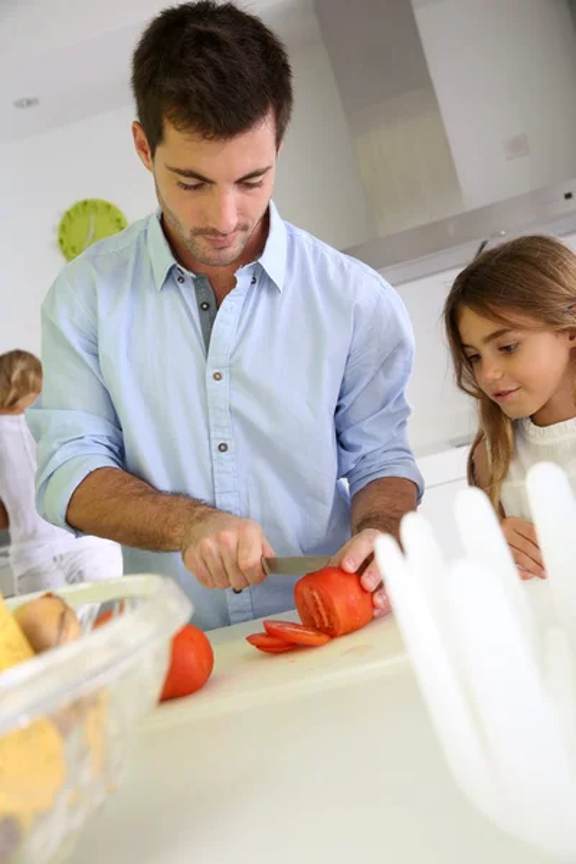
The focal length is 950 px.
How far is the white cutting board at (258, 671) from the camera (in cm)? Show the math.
Edges: (148, 723), (407, 660)
True size: about 22.7 cm
Size in pixels = sqrt((407 - 148)^2 + (723 - 660)^2) = 267 px
Depth = focal length * true size / size in pixels = 950 * 22.7 / 267 = 80.8 cm
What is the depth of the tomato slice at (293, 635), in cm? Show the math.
Edges: (263, 622), (325, 644)
True size: about 6.3 cm
Size in pixels = sqrt((325 - 263)^2 + (644 - 622)^2) = 66 px
Depth = focal length * true size / size in pixels = 950 * 6.3 / 66 = 90.7 cm
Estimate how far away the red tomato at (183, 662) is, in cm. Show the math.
Edges: (189, 624), (174, 700)
True size: about 6.7 cm
Size in pixels = sqrt((189 - 174)^2 + (700 - 624)^2) = 77 px
Depth = focal length * true size / size in pixels = 950 * 6.7 / 77 = 82.7 cm
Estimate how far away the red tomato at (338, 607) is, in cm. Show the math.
Edges: (295, 603), (373, 603)
True size: about 7.8 cm
Size in pixels = 373 - 295 = 78 px
Depth = focal length * true size / size in pixels = 950 * 7.8 / 78 = 95.0 cm
